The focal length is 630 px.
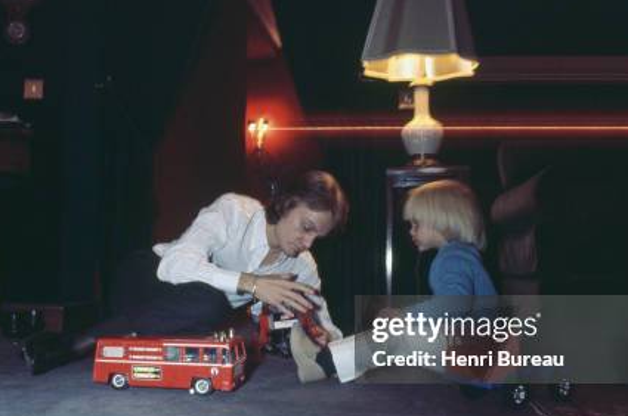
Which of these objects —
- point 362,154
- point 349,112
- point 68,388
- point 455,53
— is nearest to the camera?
point 68,388

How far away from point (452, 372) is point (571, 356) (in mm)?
522

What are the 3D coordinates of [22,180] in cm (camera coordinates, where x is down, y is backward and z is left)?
(-13, -284, 135)

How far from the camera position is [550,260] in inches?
73.4

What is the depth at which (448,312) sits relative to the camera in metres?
1.76

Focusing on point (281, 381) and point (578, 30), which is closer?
point (281, 381)

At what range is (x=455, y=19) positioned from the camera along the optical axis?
2806 mm

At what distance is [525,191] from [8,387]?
154cm

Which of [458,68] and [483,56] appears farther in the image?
[483,56]

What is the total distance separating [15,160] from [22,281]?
587 millimetres

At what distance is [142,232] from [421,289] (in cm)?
146

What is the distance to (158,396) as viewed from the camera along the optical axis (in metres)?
1.64

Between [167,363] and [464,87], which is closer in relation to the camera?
[167,363]

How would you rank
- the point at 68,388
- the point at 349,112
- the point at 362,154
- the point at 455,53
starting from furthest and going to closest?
the point at 349,112
the point at 362,154
the point at 455,53
the point at 68,388

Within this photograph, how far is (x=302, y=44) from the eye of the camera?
17.5 ft

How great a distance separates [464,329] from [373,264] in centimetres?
159

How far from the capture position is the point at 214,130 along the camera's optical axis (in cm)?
442

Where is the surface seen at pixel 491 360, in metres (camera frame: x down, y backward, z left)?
(0.42, -1.75, -0.49)

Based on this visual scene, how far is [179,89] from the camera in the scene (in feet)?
10.9

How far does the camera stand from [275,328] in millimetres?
2341

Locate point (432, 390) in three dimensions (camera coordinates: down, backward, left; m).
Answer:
(0.53, -1.81, -0.34)

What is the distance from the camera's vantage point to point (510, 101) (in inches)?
202

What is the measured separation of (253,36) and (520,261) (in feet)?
13.7
